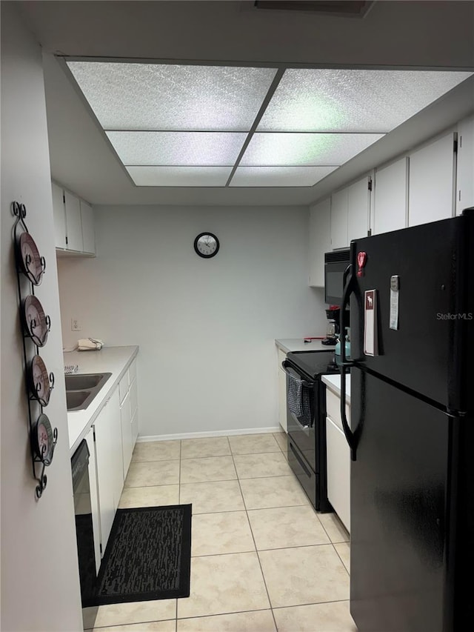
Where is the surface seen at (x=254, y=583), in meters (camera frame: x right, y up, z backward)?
(0.09, -1.41, -2.19)

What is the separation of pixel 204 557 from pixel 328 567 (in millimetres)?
704

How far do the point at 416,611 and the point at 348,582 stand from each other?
94cm

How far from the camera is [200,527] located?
268 cm

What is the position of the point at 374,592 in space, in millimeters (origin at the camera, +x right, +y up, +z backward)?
(540, -1086, -1632)

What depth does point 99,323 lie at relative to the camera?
400 cm

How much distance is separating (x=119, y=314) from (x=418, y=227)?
10.6 feet

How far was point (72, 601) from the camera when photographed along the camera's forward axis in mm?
1431

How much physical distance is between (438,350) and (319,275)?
2737 millimetres

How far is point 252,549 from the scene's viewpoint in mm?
2463

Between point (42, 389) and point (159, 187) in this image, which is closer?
point (42, 389)

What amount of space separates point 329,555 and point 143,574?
106 cm

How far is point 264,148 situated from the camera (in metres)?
2.21

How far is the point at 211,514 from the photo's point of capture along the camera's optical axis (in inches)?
111

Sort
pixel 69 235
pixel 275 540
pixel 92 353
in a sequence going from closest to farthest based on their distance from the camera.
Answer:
1. pixel 275 540
2. pixel 69 235
3. pixel 92 353

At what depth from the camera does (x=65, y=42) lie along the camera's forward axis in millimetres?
1197

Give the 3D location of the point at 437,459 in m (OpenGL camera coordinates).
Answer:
(0.59, -0.42, -1.22)

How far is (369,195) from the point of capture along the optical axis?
8.84 ft

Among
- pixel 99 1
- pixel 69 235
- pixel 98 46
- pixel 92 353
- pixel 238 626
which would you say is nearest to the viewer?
pixel 99 1

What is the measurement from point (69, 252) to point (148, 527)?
2.02 meters

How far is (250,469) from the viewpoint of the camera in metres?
3.49

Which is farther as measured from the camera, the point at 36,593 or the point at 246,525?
the point at 246,525
